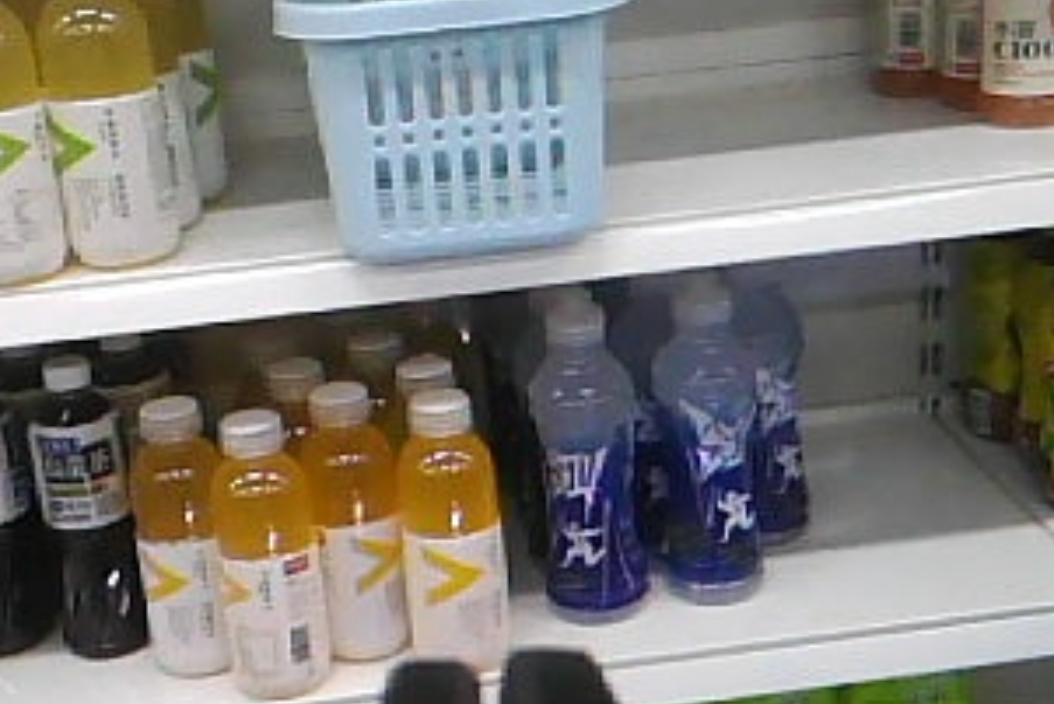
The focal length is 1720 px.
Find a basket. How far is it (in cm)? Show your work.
Position in the image: (453, 78)
Endpoints: (310, 80), (603, 59)
Size in pixels = √((603 - 310)² + (80 - 59)²) = 294 px
True size ≈ 14.8 cm
Depth = focal length · true size / size in pixels = 1720 · 14.8 / 294 = 86.6 cm
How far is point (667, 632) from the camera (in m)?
1.073
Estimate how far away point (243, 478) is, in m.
0.979
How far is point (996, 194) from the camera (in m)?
0.967
